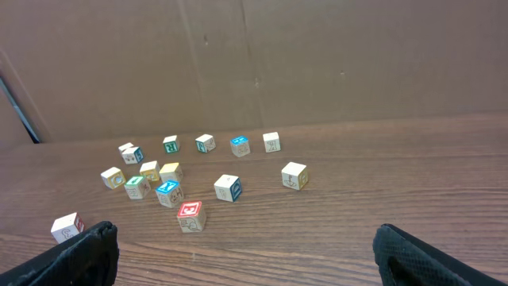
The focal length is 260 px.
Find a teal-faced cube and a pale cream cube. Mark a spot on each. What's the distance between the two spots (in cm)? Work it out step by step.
Teal-faced cube: at (170, 194), depth ≈ 41.2 cm
Pale cream cube: at (113, 178), depth ≈ 50.5 cm
Offset across the image ≈ 14.2 cm
Depth offset = 50.5 - 41.2 = 9.3 cm
Distance = √(offset across the image² + depth offset²) = √(14.2² + 9.3²) = 17.0 cm
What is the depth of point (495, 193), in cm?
32.3
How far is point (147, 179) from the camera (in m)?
0.470
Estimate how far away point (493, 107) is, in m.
0.512
